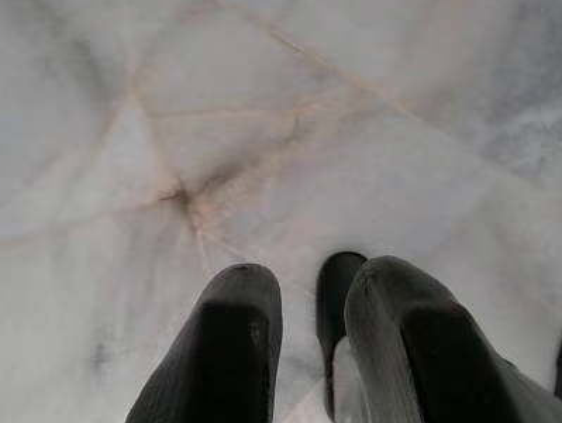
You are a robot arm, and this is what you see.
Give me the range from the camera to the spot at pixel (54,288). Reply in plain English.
The spot at pixel (54,288) is at a depth of 68.3 cm.
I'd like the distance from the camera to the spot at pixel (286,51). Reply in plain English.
Looking through the camera, the spot at pixel (286,51) is about 68.4 cm away.
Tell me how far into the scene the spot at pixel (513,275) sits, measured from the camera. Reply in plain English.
Relative to the camera, the spot at pixel (513,275) sits at a depth of 65.8 cm.
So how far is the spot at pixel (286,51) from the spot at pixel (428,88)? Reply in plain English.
The vector from the spot at pixel (286,51) to the spot at pixel (428,88) has a length of 17.0 cm.
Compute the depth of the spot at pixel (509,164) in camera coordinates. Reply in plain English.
The camera depth at the spot at pixel (509,164) is 66.2 cm.
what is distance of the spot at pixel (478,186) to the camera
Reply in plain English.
Looking through the camera, the spot at pixel (478,186) is about 66.2 cm away.
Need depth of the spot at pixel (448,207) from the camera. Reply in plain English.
The depth of the spot at pixel (448,207) is 66.3 cm.
